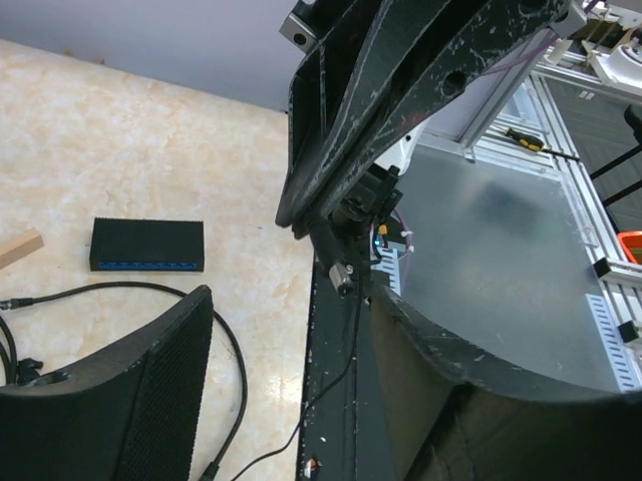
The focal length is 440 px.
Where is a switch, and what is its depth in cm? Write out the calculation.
Position in the image: (146, 246)
Edges: (91, 244), (203, 245)
Span in pixels = sqrt((203 - 91)**2 + (245 - 244)**2) = 112 px
Physical span ~ 13.7 cm
Distance = focal length * physical span / span in pixels = 440 * 13.7 / 112 = 53.8 cm
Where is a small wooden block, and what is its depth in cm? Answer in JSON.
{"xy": [8, 252], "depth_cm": 50.8}
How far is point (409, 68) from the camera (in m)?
0.155
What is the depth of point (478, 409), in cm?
6.3
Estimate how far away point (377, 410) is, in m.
0.519
